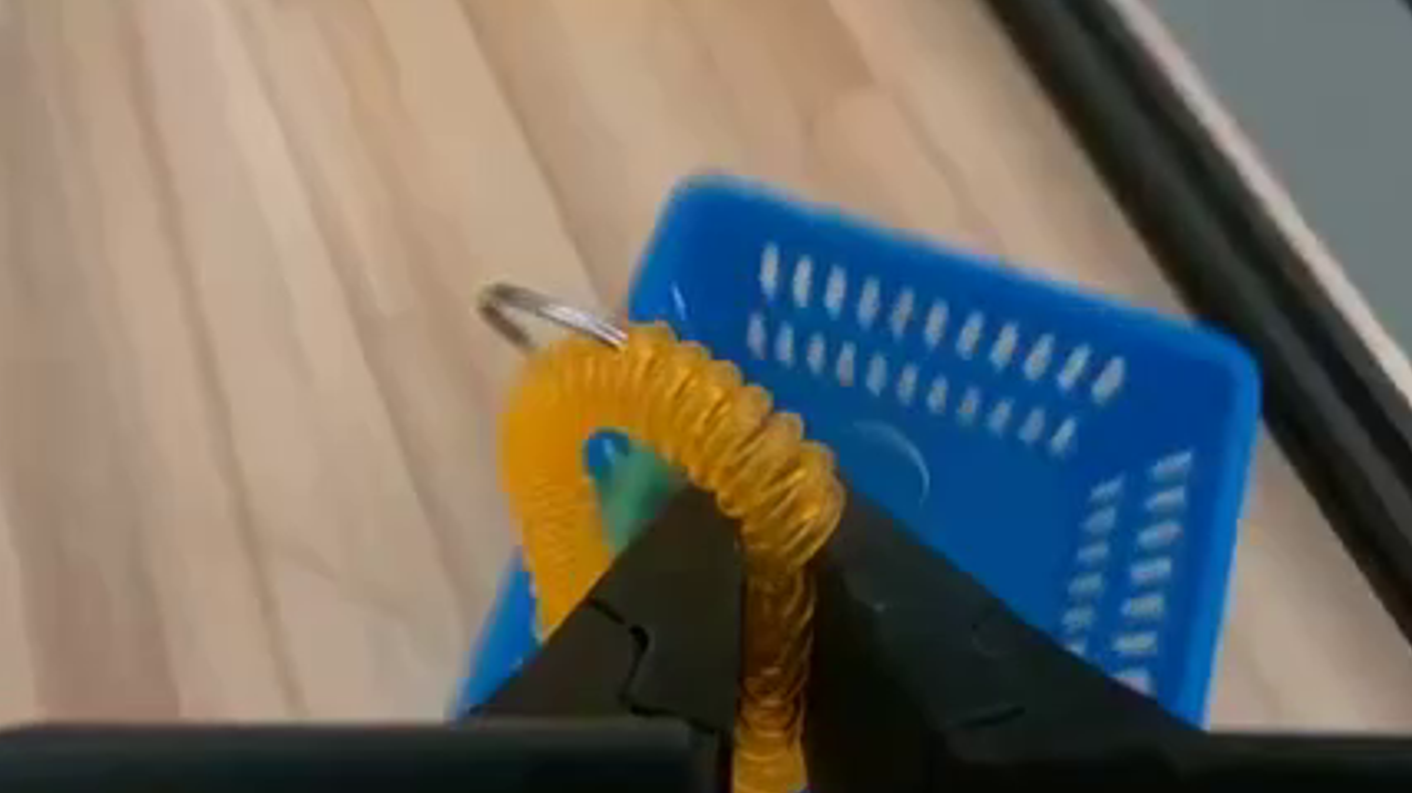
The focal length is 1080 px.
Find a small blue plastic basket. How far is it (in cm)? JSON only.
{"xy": [1030, 414], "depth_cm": 22.9}
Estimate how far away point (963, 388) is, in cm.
23.0
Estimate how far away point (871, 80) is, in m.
0.286
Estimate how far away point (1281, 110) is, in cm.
123.8
